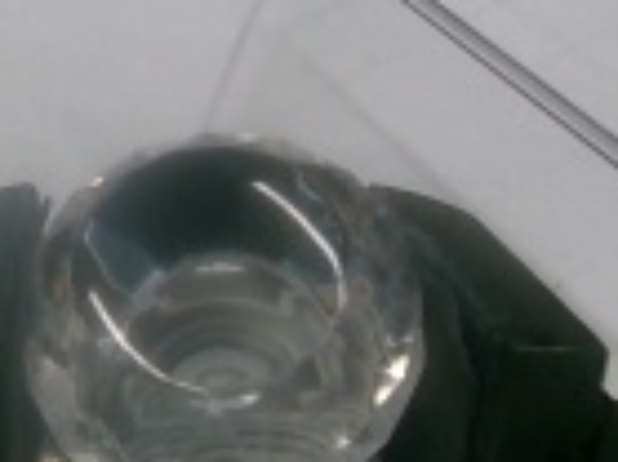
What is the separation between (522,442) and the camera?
76 mm

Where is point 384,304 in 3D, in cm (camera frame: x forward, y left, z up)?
(7.3, -0.5, -0.5)

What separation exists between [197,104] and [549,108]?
0.106 m

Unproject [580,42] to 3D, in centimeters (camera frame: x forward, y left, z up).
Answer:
(33.3, -8.5, 6.1)

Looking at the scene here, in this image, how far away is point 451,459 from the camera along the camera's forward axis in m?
0.081

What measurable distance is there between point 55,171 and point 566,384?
222 millimetres

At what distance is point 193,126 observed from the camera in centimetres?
29.2

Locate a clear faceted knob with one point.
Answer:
(228, 317)

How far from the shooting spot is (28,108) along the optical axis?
0.945ft

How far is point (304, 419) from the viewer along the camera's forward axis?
0.070 meters

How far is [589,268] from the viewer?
0.276 metres

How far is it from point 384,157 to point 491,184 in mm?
31

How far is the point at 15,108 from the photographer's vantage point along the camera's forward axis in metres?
0.287

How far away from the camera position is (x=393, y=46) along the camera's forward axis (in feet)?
1.060
